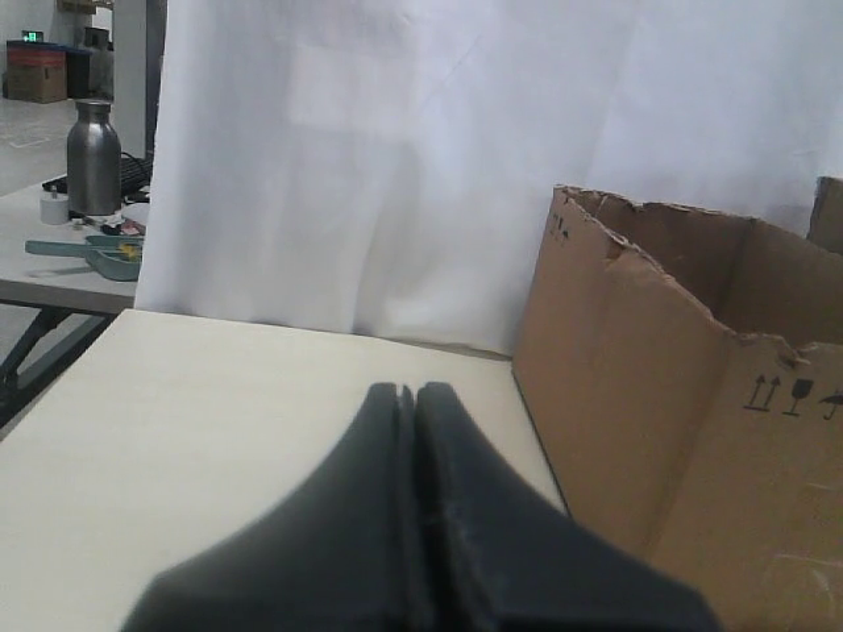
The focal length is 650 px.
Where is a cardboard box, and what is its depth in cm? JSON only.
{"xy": [826, 217], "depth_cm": 55.3}
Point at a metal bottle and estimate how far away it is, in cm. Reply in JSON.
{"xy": [92, 138], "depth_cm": 81.6}
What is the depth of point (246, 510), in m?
0.413
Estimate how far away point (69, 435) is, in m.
0.453
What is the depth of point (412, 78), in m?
0.570
